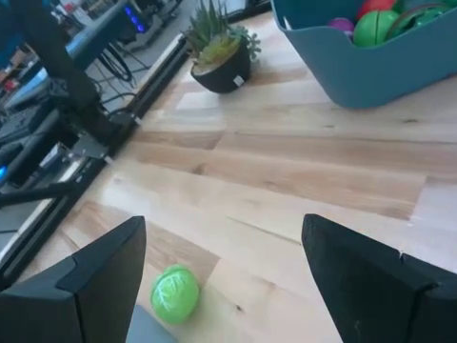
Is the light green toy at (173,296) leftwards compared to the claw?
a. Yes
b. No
a. Yes

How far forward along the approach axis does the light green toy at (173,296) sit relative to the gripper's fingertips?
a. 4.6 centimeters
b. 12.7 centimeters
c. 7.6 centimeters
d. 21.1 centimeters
b. 12.7 centimeters

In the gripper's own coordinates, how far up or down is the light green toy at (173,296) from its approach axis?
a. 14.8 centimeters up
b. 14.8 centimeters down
b. 14.8 centimeters down

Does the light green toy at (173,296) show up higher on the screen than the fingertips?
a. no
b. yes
a. no

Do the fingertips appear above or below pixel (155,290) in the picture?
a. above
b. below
a. above

